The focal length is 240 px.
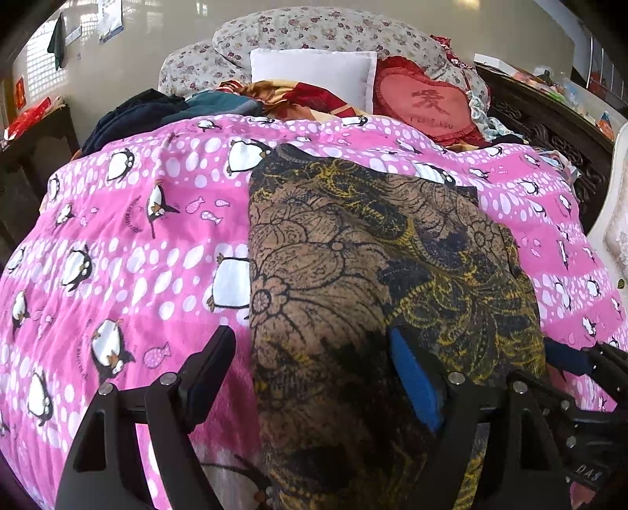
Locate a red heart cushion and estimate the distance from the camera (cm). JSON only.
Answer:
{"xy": [427, 104], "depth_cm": 56.4}

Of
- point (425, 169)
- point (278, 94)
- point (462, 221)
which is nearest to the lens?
point (462, 221)

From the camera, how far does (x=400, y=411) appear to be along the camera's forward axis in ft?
0.300

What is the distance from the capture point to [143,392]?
0.204ft

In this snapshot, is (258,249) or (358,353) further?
(258,249)

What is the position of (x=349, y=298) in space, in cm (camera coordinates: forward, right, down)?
(11.2, 1.7, 1.6)

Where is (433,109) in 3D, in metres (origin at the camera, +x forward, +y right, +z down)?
(0.560, 0.367, -0.474)

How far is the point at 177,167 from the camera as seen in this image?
20.5 cm

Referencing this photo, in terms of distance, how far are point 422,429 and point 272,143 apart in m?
0.257

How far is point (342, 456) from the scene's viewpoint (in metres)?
0.072

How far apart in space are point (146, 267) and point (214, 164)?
0.119m

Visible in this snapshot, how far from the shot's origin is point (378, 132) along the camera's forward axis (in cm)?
38.1

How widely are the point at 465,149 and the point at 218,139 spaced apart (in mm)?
604

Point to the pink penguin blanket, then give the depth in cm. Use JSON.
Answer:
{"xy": [137, 243], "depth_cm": 16.6}

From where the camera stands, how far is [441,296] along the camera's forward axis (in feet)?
0.420

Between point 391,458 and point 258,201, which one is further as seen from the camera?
point 258,201

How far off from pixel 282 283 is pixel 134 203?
0.197 m

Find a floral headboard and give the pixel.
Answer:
(314, 35)

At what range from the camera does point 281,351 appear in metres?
0.094

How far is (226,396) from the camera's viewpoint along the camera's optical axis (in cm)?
10.8

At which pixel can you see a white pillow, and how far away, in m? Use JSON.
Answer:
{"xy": [314, 77], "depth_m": 0.542}
